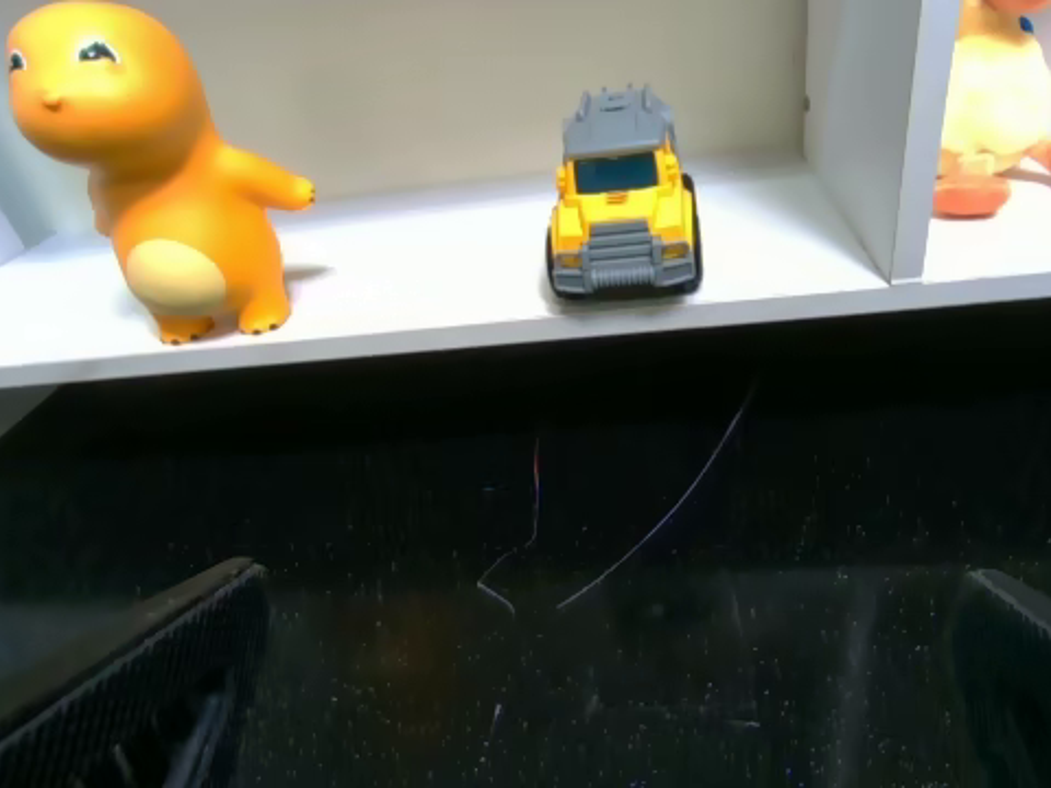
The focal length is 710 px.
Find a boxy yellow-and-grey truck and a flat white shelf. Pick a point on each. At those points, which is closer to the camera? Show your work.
Boxy yellow-and-grey truck: pixel (622, 198), depth: about 26.9 cm
Flat white shelf: pixel (430, 285), depth: about 33.8 cm
Comparison: 26.9 < 33.8
Closer to the camera: boxy yellow-and-grey truck
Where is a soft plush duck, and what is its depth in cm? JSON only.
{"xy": [999, 99], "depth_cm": 30.8}
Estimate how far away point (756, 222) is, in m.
0.349
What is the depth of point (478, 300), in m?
0.316
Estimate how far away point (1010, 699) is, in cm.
8.3
